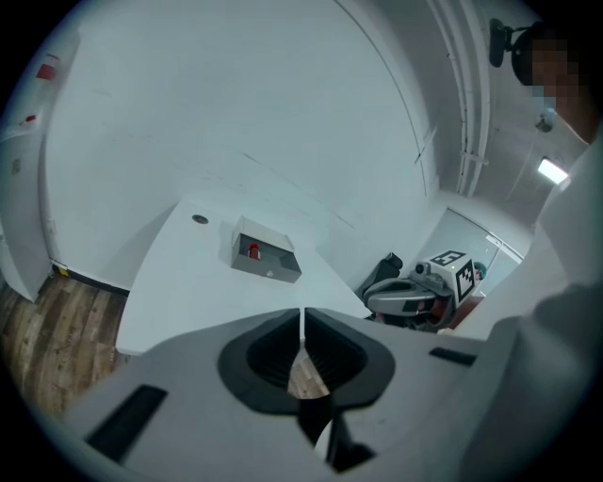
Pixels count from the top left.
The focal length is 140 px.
**Question:** camera to the spot at pixel 264,250 distance pls
(in cm) A rough figure will do. Say it as you would aloud.
**Answer:** fifty-four centimetres

**Question:** Give me the depth of the spot at pixel 396,159. (in cm) A rough figure will do. Say it as you would aloud.
**Answer:** ninety-one centimetres

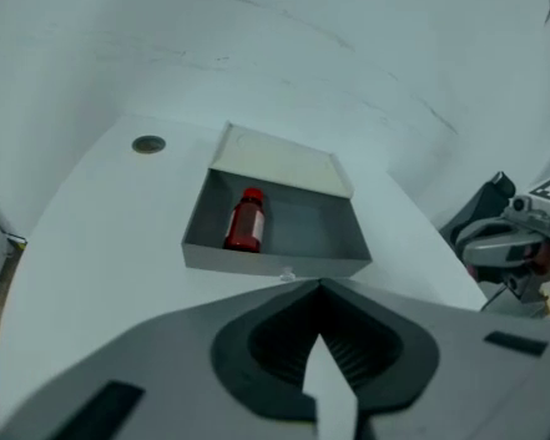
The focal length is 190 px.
**Question:** camera to the spot at pixel 257,25 distance pls
(in cm) A rough figure will do. Say it as you would aloud.
**Answer:** twenty-six centimetres

**Question:** Give me the depth of the spot at pixel 286,35. (in cm) A rough figure will do. Say it as you would aloud.
**Answer:** twenty-eight centimetres

